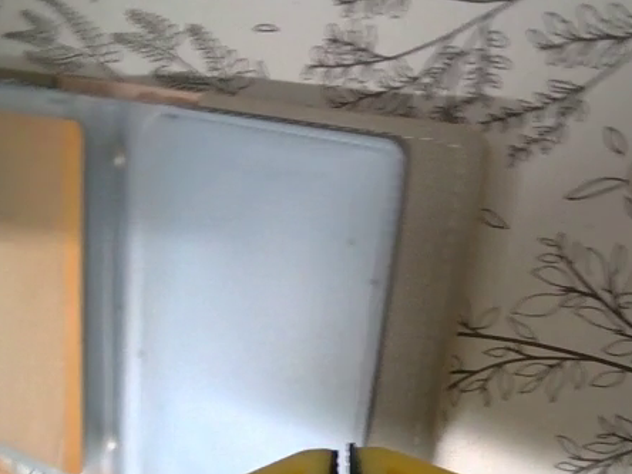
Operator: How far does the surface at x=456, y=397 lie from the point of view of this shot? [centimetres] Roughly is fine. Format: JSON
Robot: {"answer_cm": 11}
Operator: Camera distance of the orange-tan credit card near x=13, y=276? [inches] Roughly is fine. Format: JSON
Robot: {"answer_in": 6}
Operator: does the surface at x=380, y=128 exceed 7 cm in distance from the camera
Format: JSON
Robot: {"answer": true}
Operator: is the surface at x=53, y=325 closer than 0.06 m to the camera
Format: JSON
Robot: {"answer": false}
